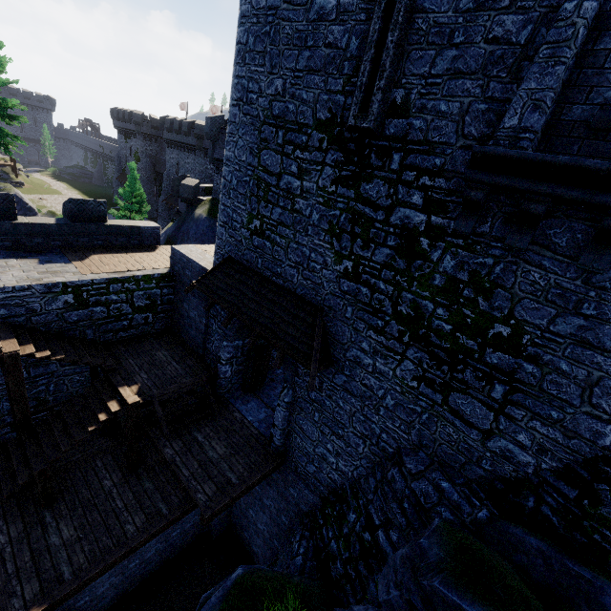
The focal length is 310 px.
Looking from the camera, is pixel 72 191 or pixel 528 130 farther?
pixel 72 191

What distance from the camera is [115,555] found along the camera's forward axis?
878 cm

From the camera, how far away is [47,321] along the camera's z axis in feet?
34.1

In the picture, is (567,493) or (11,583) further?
(11,583)

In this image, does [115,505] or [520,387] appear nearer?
[520,387]

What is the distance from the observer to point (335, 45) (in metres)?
6.75

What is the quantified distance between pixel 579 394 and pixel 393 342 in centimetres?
325

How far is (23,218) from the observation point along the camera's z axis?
470 inches

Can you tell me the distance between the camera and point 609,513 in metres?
4.84

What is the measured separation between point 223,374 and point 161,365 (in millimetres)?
2440

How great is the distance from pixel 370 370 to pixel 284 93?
7419 millimetres

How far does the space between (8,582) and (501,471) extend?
12.2 m

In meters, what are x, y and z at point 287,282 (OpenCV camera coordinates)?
(-0.52, -0.68, 8.95)

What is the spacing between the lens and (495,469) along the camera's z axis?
19.9 ft

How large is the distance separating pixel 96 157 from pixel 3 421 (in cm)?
8804

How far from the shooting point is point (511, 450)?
5801 mm

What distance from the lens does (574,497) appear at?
5.18 metres

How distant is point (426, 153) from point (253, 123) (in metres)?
5.31

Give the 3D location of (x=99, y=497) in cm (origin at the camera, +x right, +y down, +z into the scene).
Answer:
(-677, 633, 1005)

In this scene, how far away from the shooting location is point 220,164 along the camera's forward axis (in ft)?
92.3

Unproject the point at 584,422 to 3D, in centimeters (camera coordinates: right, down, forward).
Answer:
(458, 192, 502)

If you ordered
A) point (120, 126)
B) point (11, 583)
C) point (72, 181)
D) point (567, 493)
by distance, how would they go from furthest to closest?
1. point (72, 181)
2. point (120, 126)
3. point (11, 583)
4. point (567, 493)

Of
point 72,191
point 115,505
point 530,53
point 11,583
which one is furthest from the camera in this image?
point 72,191
